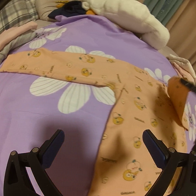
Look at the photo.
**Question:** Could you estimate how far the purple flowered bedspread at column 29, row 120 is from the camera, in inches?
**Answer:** 5.4 inches

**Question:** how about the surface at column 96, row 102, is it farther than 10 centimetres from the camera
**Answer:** yes

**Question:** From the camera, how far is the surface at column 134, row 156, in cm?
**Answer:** 15.5 centimetres

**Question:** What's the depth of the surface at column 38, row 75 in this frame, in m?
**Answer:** 0.189 metres

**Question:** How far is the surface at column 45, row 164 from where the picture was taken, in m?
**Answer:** 0.057 metres

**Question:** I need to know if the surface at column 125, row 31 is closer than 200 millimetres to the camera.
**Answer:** no

